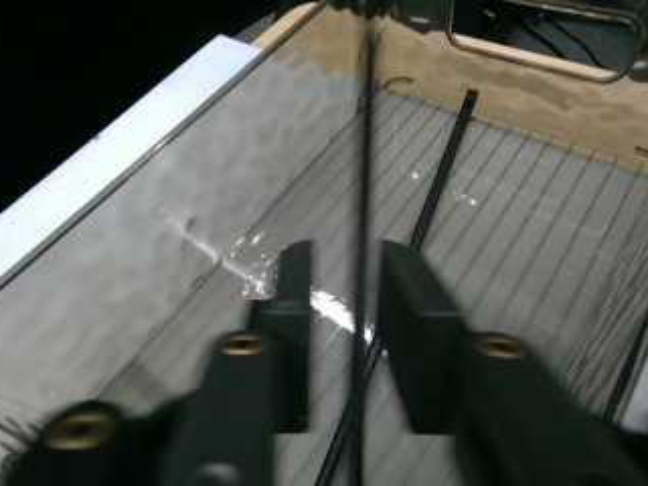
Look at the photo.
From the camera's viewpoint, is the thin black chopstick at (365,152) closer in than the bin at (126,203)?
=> no
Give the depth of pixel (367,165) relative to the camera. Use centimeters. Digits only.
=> 23.7
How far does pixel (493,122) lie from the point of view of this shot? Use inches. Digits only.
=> 9.5
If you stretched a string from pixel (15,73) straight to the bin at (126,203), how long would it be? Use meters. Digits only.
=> 0.339
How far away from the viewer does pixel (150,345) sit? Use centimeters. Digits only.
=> 19.5
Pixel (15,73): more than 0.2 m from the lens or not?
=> yes
